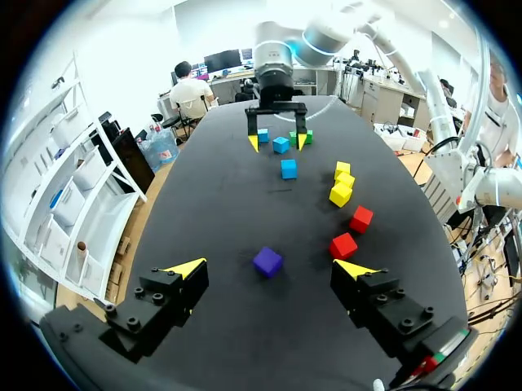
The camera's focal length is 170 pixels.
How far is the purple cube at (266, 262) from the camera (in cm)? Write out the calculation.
Physical span ≈ 3.6 cm
Edge pixels: (259, 272), (275, 252)
Span in the image = √((275 - 259)² + (272 - 252)²) = 26 px
Distance from the camera = focal length · physical span / span in the image = 170 · 3.6 / 26 = 23.5 cm
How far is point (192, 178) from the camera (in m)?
0.411
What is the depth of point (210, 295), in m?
0.223
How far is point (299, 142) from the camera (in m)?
0.356
